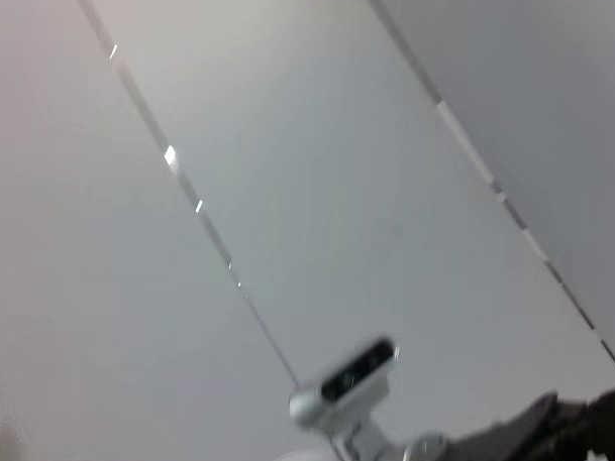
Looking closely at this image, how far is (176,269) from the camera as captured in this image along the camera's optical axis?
88.9 cm

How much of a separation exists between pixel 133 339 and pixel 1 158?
1.079 feet

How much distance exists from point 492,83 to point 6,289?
28.38 inches

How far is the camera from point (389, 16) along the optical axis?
968 millimetres

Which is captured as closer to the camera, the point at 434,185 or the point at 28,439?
the point at 28,439

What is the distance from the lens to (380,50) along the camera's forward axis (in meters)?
0.980

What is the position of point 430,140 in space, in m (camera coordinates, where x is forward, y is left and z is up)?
(0.948, -0.191, 0.139)

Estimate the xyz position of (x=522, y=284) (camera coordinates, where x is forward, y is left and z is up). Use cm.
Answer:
(90.0, -31.6, -8.0)

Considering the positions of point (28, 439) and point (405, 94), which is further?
point (405, 94)

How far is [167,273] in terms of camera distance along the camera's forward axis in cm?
88.7

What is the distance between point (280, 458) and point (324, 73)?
57.9 cm

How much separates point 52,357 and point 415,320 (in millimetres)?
512

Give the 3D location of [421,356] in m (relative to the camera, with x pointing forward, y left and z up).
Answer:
(0.873, -0.163, -0.181)

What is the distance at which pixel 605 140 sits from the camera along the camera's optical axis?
2.222ft

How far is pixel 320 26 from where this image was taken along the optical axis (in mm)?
986

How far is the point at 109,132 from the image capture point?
919 millimetres

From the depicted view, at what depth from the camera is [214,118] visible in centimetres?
94.6

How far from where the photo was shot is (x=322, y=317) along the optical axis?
2.891 ft

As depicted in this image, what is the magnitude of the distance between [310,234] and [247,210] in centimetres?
10.1

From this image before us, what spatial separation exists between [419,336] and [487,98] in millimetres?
346
